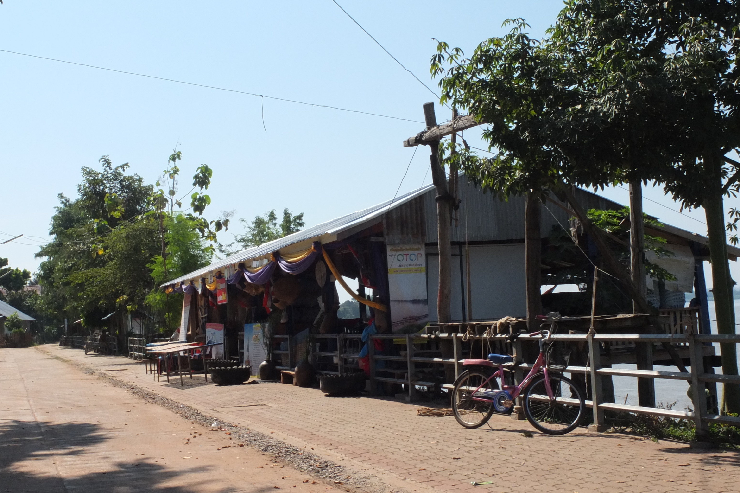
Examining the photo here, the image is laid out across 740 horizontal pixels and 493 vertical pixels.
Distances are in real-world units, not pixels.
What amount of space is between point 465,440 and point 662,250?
9.52 metres

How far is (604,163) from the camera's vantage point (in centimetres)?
844

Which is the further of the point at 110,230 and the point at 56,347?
the point at 56,347

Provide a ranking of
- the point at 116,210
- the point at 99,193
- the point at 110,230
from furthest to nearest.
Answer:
the point at 99,193 > the point at 110,230 > the point at 116,210

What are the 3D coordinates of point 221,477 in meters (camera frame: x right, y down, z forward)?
(-1.58, 2.46, 7.90)

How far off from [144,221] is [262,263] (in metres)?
21.7

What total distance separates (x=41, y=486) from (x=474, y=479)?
14.4 feet

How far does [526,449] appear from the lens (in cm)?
858

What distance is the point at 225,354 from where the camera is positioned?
23334 millimetres

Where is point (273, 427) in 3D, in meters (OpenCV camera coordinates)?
(-1.46, 2.75, 11.27)

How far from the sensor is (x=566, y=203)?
14972 mm

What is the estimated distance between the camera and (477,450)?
8719mm

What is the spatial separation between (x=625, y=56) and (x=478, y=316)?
366 inches

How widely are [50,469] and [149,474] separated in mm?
1321

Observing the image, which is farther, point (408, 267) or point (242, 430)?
point (408, 267)

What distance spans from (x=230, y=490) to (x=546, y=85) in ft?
18.8

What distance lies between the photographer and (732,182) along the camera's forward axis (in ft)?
32.1

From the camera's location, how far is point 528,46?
928 centimetres

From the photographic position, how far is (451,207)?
46.7 ft

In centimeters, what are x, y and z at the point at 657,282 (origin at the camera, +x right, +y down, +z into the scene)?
(641, 80, 1709)

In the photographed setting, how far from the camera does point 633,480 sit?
22.7 ft

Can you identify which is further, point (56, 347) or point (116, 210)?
point (56, 347)

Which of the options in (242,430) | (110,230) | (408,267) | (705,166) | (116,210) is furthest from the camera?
(110,230)
